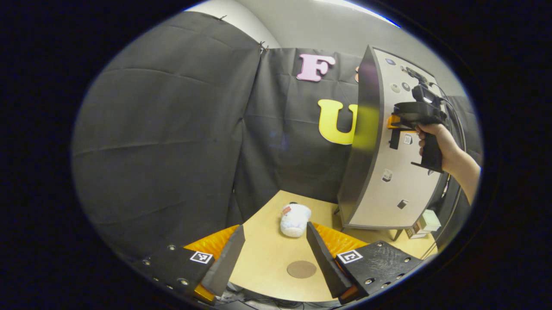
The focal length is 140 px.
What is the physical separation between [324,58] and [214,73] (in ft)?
2.84

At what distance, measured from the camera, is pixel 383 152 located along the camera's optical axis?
360 mm

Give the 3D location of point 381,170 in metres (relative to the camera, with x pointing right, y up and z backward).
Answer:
(0.370, -0.049, -0.373)

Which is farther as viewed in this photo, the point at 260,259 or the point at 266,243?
the point at 266,243

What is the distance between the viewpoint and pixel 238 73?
0.81 metres

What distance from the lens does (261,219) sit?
2.089 ft

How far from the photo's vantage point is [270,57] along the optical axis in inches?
36.02

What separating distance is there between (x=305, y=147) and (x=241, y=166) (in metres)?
0.51

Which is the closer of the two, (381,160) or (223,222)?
(381,160)

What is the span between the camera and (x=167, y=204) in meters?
0.59

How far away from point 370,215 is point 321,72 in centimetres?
109.1

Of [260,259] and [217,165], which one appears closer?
[260,259]

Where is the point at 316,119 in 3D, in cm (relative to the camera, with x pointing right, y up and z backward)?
(28.0, 29.6, -87.1)

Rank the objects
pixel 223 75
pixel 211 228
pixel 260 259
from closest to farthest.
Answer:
1. pixel 260 259
2. pixel 223 75
3. pixel 211 228

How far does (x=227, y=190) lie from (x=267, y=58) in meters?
1.32

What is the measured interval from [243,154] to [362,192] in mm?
837

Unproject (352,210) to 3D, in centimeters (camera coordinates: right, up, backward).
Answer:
(29.9, -22.9, -43.2)

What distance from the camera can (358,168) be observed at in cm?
50.1

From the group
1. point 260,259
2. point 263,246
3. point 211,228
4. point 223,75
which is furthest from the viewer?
point 211,228

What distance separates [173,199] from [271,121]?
2.914 feet

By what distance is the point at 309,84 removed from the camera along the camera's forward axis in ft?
2.84

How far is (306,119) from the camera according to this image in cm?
89.2

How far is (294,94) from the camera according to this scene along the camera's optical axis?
2.955ft
